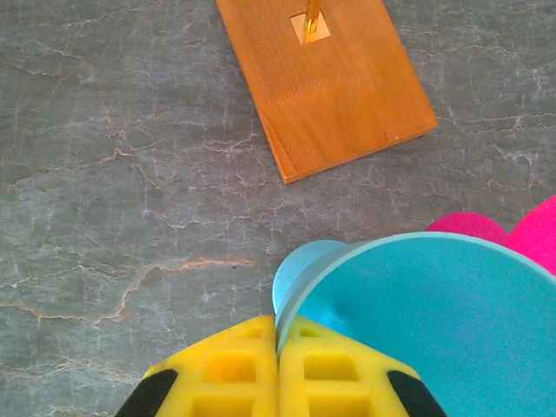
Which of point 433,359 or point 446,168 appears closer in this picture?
point 433,359

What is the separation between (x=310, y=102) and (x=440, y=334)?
0.593 ft

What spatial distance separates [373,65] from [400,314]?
0.637 ft

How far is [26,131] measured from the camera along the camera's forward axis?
0.265 meters

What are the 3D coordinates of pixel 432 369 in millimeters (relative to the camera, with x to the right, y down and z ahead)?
(52, 57, 117)

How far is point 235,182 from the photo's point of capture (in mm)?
259

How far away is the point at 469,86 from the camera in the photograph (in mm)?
272

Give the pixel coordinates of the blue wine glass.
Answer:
[417,313]

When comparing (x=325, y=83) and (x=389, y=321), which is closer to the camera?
(x=389, y=321)

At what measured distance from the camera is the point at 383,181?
26.0cm

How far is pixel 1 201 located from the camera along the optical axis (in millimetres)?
257

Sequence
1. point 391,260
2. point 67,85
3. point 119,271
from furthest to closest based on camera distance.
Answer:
point 67,85, point 119,271, point 391,260

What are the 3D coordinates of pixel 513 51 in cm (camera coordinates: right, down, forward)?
(19.1, -12.7, 27.7)

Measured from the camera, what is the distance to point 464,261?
95 millimetres

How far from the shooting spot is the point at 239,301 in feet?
0.806

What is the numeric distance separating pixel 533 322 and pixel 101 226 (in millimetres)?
262

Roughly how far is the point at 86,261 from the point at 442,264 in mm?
245

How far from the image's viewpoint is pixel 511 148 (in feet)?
0.866
